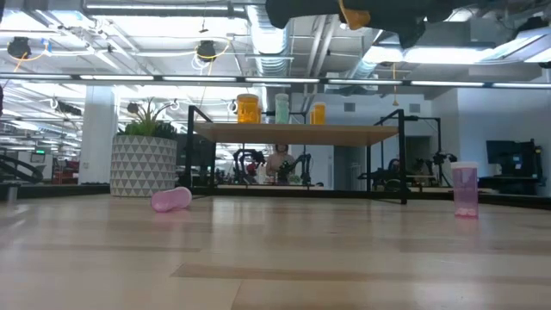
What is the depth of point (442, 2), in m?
0.28
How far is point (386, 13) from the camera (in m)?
0.30
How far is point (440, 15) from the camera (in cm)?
28.3
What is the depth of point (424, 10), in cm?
29.3
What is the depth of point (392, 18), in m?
0.30
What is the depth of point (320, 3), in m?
0.33
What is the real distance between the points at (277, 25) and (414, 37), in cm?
17.5
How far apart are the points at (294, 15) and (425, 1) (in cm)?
15.5
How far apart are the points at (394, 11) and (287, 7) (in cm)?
12.3
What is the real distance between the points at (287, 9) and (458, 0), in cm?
17.9
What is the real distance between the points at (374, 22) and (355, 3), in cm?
4.2
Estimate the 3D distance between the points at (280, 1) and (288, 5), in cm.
1.5
